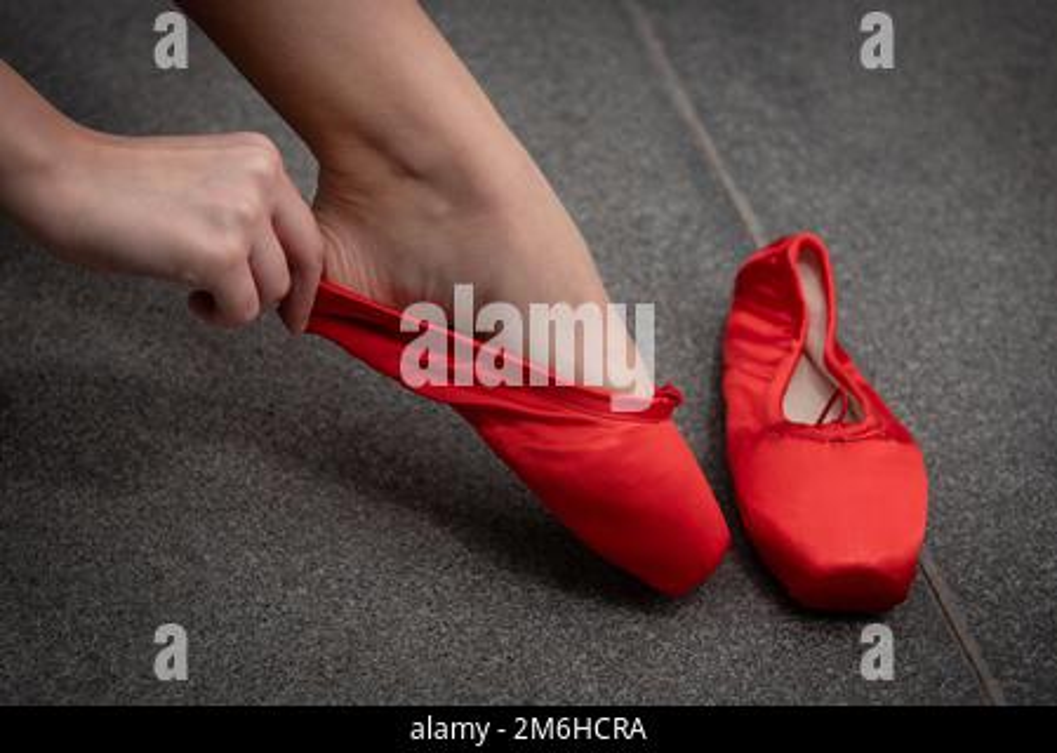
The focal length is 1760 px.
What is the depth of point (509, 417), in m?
0.774
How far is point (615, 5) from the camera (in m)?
1.139
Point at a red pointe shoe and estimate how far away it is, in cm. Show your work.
Location: (568, 448)
Opposite edges: (318, 292), (723, 551)
Size in pixels = sqrt((723 - 318)^2 + (551 - 292)^2) = 481 px
True size ≈ 21.0 cm
Distance = focal length * true size / size in pixels = 1760 * 21.0 / 481 = 76.8 cm
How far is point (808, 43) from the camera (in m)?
1.125
